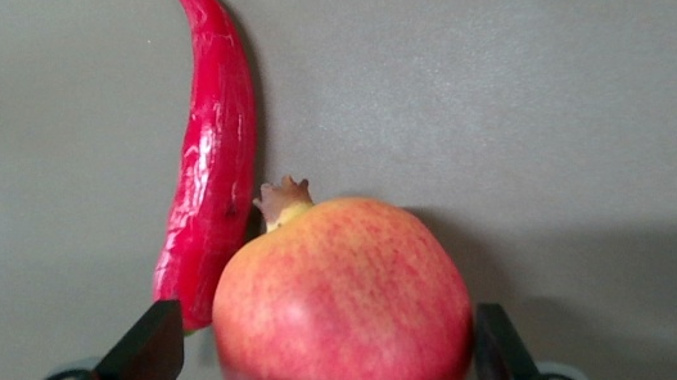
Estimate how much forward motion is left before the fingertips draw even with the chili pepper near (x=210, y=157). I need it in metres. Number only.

0.036

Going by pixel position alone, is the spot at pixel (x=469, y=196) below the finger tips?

No

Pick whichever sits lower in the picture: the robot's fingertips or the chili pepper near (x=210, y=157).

The robot's fingertips

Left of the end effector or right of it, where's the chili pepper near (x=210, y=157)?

left

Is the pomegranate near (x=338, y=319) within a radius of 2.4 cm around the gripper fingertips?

No

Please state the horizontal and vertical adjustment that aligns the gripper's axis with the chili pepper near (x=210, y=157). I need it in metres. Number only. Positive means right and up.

[-0.050, 0.046]

